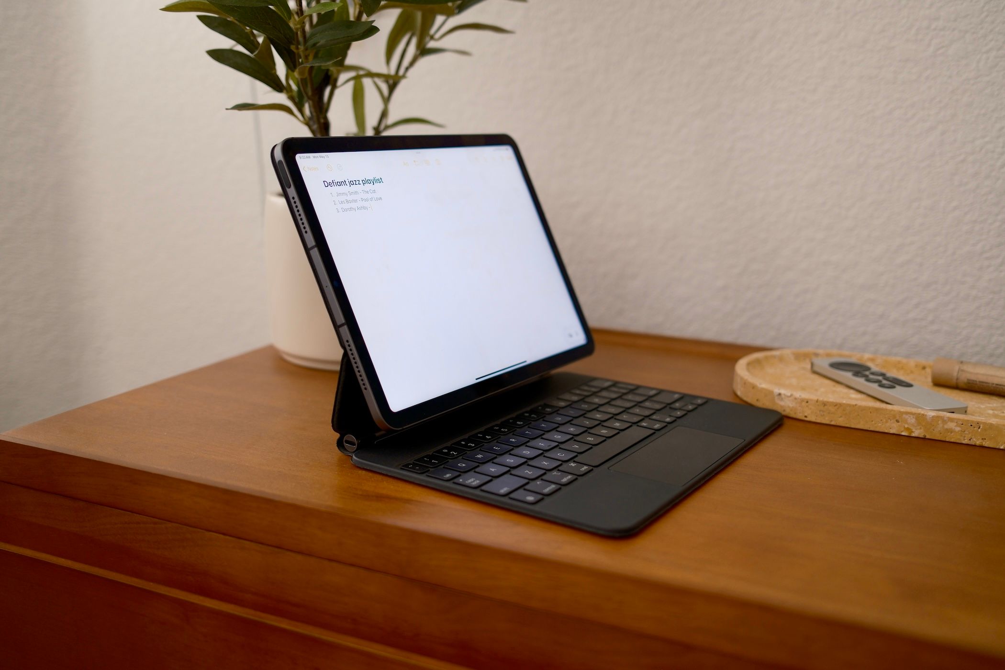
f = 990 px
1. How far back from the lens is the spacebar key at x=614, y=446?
60.6 cm
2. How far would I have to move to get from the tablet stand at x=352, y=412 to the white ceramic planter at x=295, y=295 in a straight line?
20.4 cm
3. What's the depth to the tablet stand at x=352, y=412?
60.1 cm
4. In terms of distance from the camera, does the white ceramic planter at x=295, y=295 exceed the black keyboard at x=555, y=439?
yes
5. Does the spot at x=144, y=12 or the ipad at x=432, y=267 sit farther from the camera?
the spot at x=144, y=12
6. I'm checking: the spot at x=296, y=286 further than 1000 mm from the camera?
no
